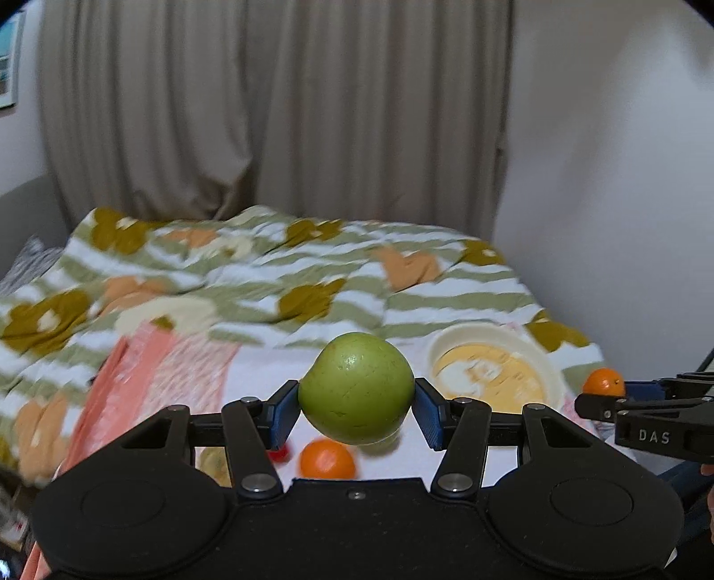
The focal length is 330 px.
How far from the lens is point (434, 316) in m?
0.887

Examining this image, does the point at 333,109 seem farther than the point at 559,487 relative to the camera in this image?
Yes

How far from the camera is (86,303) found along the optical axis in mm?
748

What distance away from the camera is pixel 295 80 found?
1108mm

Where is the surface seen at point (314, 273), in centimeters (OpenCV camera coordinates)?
(-12.9, -11.2, 99.2)

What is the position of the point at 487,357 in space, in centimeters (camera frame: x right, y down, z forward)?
(19.3, 6.8, 46.8)

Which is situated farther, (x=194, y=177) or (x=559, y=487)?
(x=194, y=177)

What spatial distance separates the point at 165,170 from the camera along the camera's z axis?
114.0cm

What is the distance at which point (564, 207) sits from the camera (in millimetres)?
947

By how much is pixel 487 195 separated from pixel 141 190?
154.8 centimetres

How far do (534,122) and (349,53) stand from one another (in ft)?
2.588

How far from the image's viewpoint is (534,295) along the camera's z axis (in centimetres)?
117.3

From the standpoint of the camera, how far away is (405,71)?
112.1 cm

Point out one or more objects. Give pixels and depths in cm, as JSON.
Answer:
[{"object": "green apple", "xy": [356, 389], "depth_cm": 12.5}]

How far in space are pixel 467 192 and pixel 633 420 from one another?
153.8 centimetres

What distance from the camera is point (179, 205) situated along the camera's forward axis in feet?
4.092

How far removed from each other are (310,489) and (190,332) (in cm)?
79.2

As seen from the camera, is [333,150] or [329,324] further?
[333,150]
